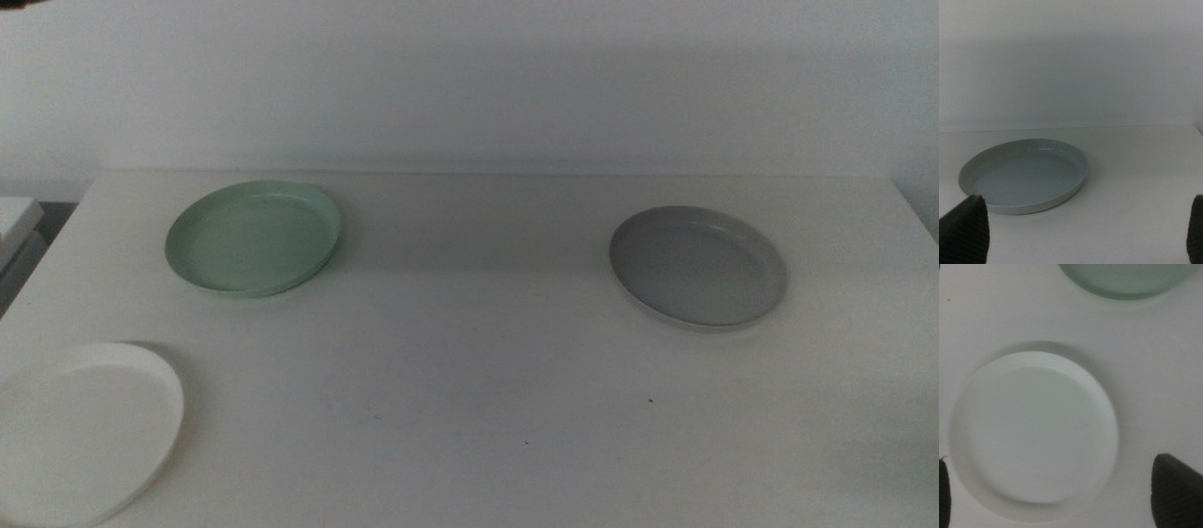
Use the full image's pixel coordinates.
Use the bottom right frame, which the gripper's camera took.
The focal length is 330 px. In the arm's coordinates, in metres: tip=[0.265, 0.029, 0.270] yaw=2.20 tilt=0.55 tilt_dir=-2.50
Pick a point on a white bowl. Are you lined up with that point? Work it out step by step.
White bowl: pixel (1034, 436)
Going straight down, the gripper lands at: (1049, 466)
Gap right in the picture ≈ -0.015 m
Gap up in the picture ≈ 0.033 m
Picture right, in the arm's axes = (cos(yaw), sin(yaw)) = (cos(2.20), sin(2.20)) = (-0.589, 0.808)
Picture up, in the arm's axes = (-sin(yaw), cos(yaw)) = (-0.808, -0.589)
Move = gap right × picture right + gap up × picture up = -0.015 × (-0.589, 0.808) + 0.033 × (-0.808, -0.589) = (-0.018, -0.032) m
New position = tip + move = (0.265, 0.029) + (-0.018, -0.032) = (0.247, -0.003) m
Length of the move = √((-0.018)² + (-0.032)²) = 0.037 m
Lined up (within 0.02 m)? 0.037 ≥ 0.02, so no
